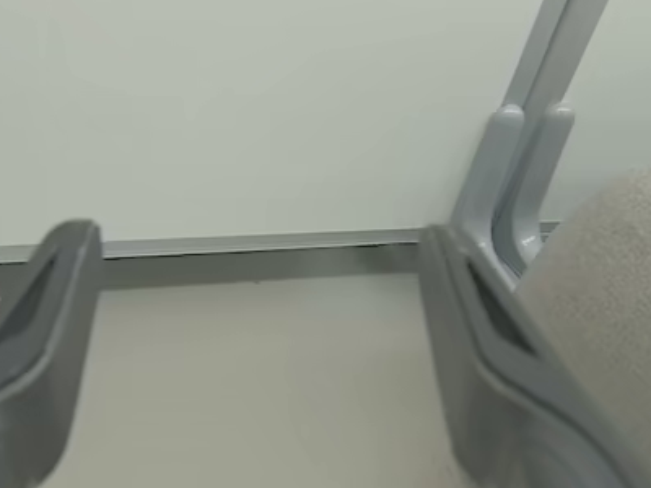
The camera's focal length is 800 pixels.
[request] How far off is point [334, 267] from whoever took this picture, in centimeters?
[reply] roughly 95.2cm
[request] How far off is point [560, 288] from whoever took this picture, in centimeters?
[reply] roughly 60.8cm
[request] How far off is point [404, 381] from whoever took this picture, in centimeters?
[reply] roughly 81.8cm
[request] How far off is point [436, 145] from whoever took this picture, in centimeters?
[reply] roughly 83.3cm
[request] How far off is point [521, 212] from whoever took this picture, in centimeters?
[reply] roughly 92.9cm
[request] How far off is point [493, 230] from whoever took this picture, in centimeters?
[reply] roughly 93.2cm
